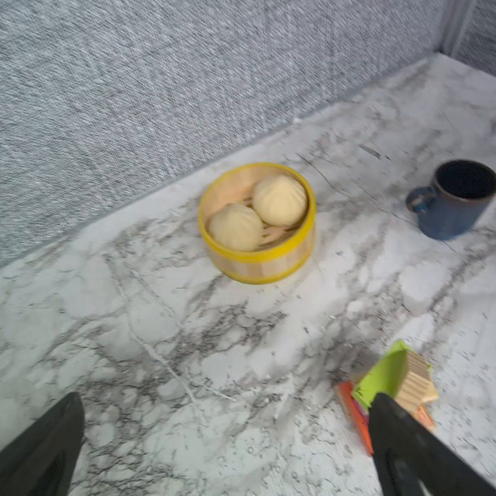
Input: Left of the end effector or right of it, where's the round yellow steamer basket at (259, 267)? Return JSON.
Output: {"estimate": "right"}
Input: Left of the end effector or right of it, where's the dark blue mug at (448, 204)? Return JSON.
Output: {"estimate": "right"}
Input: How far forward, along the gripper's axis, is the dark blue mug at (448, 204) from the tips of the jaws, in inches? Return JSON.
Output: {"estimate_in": 9.9}
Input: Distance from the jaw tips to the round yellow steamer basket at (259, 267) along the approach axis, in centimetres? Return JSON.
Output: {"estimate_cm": 25.8}
